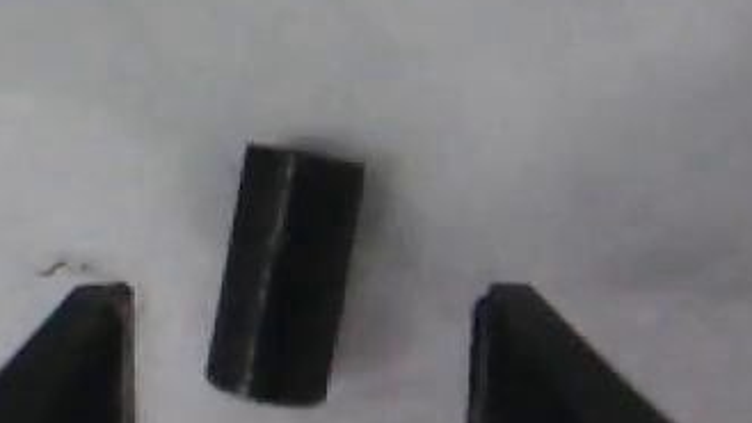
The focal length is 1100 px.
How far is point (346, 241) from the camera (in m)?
0.161
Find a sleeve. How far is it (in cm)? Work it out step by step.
Location: (286, 270)
Endpoints: (262, 403), (308, 151)
Apparent size = sqrt((308 - 262)**2 + (403 - 151)**2) = 256 px
Actual size ~ 3.6 cm
Depth = focal length * actual size / apparent size = 1100 * 3.6 / 256 = 15.5 cm
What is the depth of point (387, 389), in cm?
16.8
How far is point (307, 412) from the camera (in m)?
0.170
